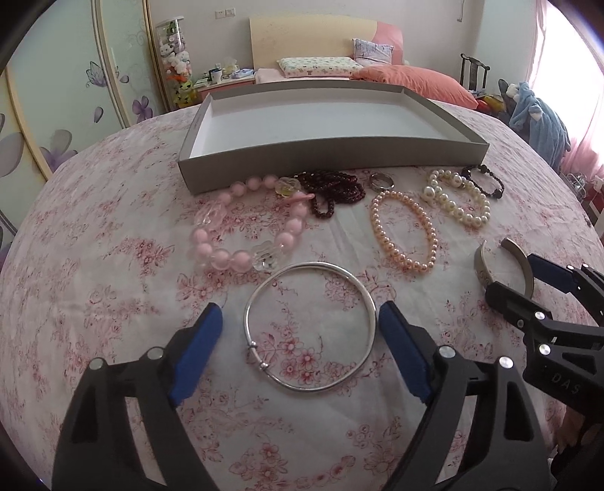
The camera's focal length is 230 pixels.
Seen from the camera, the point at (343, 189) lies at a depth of 173 millimetres.
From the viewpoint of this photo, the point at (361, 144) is 170 millimetres away.
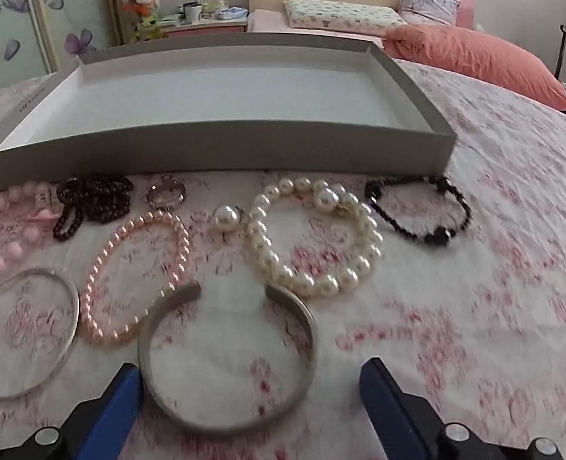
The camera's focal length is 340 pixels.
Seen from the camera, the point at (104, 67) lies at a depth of 315 millimetres.
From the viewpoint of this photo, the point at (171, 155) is 184 millimetres away.
